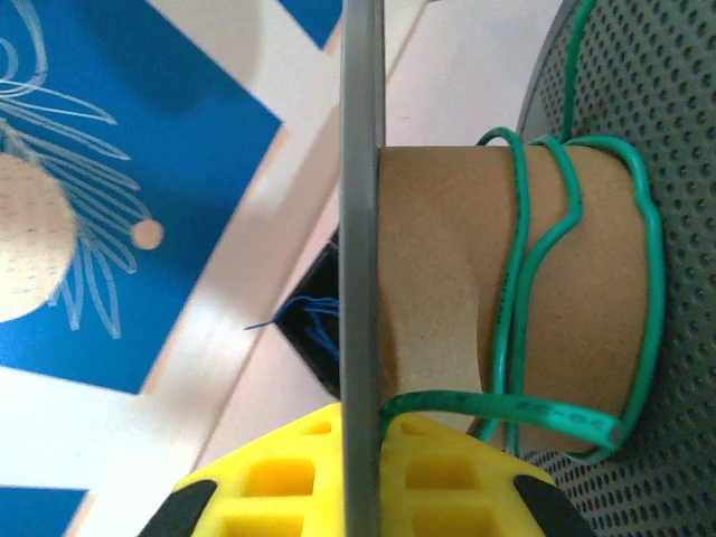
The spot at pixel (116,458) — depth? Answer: Around 55.8 centimetres.
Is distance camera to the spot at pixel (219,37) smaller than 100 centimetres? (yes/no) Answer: yes
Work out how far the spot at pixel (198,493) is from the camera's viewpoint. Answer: 6.1 centimetres, roughly.
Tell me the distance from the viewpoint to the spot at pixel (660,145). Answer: 9.2 centimetres, roughly.
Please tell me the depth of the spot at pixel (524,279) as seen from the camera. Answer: Its depth is about 9.2 centimetres.
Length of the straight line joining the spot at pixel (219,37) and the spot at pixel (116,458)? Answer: Roughly 54.6 centimetres.
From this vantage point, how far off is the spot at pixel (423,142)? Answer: Maybe 62.2 centimetres.
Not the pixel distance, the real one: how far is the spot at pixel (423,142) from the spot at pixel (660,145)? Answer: Somewhere around 55.1 centimetres.
